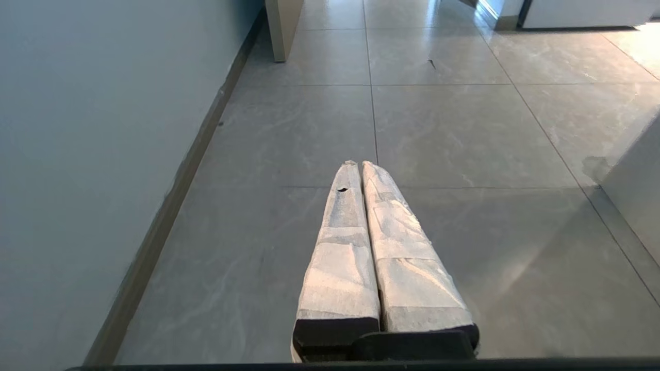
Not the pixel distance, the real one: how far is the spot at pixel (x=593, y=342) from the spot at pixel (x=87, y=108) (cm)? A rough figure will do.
About 113 centimeters, straight-line.
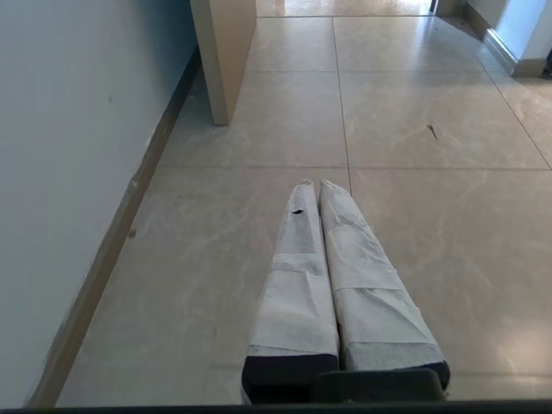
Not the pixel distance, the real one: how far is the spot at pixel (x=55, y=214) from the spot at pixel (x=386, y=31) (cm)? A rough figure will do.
About 172 centimeters, straight-line.
